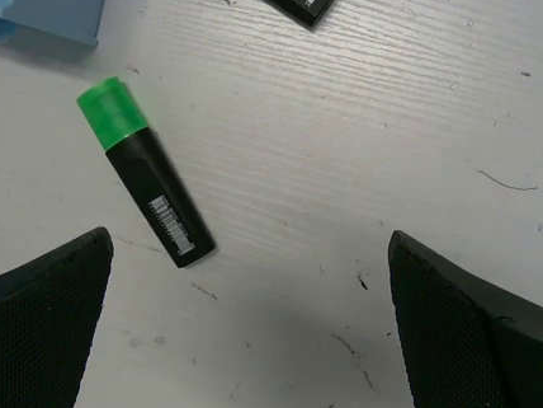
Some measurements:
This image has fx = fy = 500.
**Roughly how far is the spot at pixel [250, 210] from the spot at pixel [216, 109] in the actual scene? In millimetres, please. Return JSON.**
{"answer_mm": 56}

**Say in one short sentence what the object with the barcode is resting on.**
The highlighter is lying on a pale, scuffed surface.

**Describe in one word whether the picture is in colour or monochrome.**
Colour

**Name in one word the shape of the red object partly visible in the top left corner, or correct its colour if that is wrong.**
Blue

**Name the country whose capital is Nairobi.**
Kenya

